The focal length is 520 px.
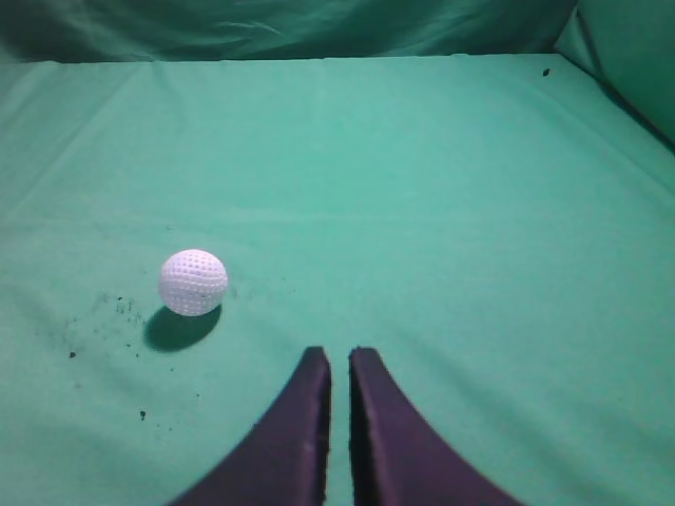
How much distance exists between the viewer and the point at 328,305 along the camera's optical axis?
12.55 inches

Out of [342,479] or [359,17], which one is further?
[359,17]

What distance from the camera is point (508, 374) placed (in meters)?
0.276

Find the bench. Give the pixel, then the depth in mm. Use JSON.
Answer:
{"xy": [443, 212], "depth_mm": 391}

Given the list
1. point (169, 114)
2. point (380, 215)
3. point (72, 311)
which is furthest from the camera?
point (169, 114)

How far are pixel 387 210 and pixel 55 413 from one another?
9.79 inches

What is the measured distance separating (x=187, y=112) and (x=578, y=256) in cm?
40.0

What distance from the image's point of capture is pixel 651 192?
39.9cm

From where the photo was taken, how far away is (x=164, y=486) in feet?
0.766

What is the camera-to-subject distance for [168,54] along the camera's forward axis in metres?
0.666

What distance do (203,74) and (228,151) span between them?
20.0 cm

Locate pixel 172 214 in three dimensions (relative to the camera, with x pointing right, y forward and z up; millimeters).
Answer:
(-130, 401, 15)

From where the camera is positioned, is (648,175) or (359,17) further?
(359,17)

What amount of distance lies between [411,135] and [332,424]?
1.005 ft

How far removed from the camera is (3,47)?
2.204ft

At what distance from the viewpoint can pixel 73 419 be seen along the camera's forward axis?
0.862 ft

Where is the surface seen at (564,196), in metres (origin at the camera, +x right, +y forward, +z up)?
(0.174, 0.402, 0.029)

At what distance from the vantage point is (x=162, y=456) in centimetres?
24.5

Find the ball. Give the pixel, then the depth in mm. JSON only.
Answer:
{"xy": [194, 283], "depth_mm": 293}
